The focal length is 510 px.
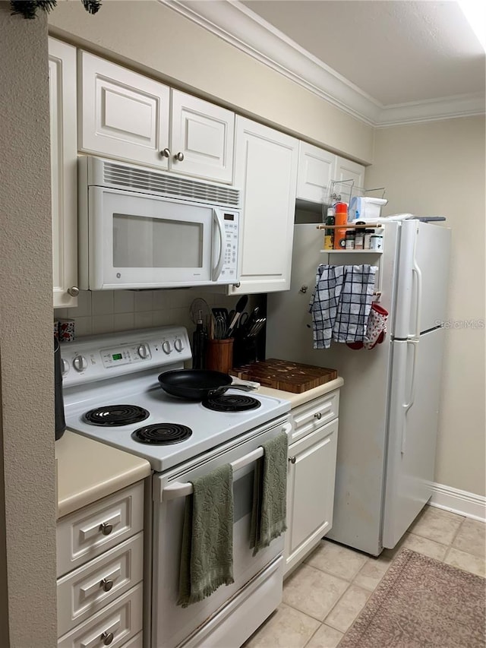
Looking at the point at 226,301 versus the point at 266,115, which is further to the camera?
the point at 226,301

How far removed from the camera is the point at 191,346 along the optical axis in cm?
249

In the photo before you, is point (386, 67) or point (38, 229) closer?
point (38, 229)

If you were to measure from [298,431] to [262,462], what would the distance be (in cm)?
44

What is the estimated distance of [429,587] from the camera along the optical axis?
2.45m

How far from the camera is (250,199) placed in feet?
7.43

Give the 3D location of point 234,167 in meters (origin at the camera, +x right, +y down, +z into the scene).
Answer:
(-0.04, -0.66, 2.13)

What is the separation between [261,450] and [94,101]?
129 cm

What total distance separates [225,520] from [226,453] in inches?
8.4

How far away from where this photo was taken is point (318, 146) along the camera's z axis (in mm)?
2656

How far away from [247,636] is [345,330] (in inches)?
53.2

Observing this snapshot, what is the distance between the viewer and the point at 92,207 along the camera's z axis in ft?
5.18

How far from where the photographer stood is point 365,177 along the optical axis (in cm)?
323

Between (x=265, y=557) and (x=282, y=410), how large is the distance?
60cm

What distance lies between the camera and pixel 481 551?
9.11ft

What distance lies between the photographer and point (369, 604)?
7.61 ft

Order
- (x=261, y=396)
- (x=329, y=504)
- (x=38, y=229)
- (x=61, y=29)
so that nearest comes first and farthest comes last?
(x=38, y=229) < (x=61, y=29) < (x=261, y=396) < (x=329, y=504)

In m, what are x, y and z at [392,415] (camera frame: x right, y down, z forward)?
(0.76, 0.46, 2.57)

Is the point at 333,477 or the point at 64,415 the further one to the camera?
the point at 333,477

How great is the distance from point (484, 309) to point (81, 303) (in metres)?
2.26

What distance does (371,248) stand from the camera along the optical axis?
2.43 metres

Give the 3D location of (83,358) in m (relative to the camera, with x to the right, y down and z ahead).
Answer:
(-0.60, 0.13, 1.91)

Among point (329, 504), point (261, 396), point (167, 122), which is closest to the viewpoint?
point (167, 122)
